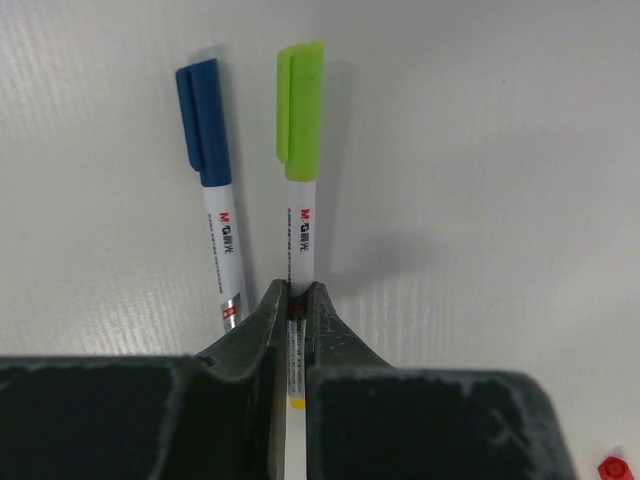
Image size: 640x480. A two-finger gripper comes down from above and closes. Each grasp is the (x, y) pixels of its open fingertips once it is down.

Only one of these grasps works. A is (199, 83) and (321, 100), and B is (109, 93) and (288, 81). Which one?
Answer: B

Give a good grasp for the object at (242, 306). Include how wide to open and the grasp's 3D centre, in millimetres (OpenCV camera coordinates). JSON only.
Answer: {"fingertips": [[157, 197], [275, 161]], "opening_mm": 44, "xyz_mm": [-36, -23, 140]}

